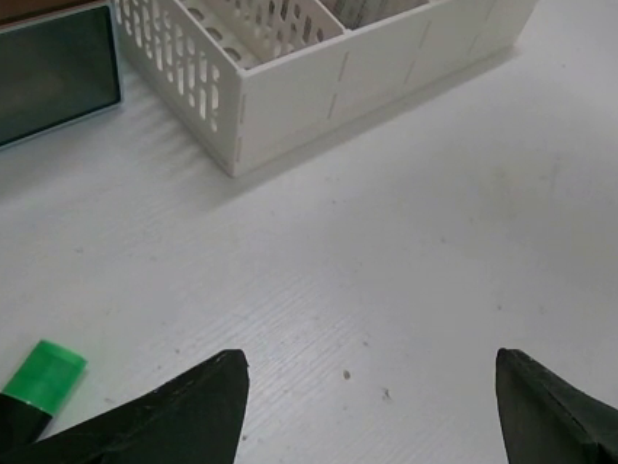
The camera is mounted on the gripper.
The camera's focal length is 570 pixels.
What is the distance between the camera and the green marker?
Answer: about 27.3 centimetres
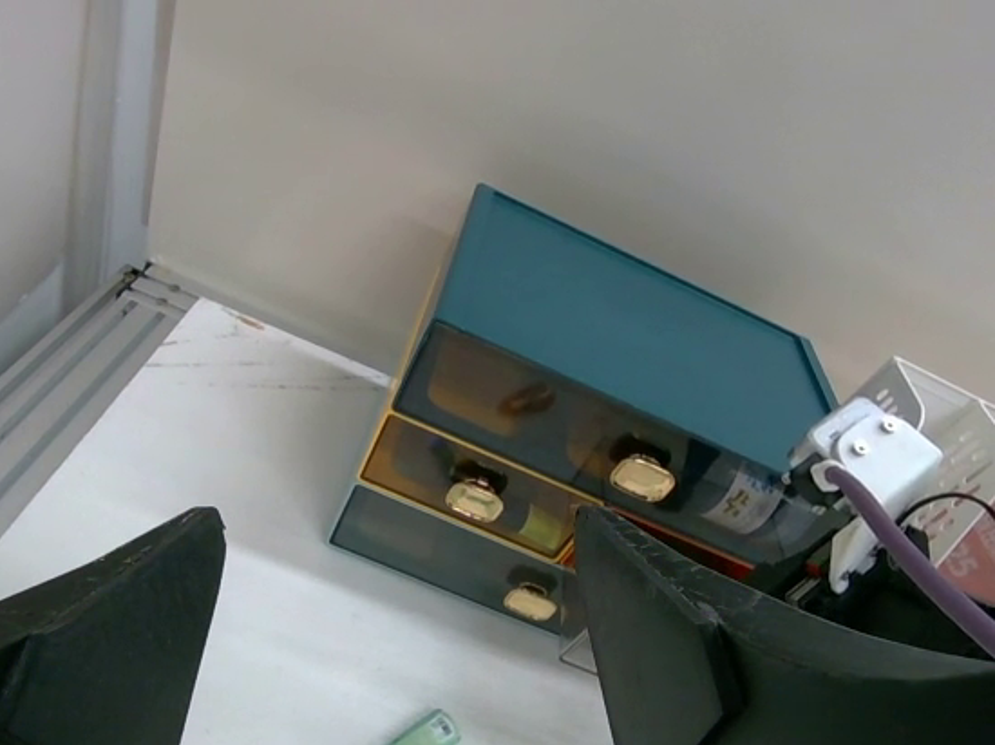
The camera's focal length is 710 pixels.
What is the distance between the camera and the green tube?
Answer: about 47.8 centimetres
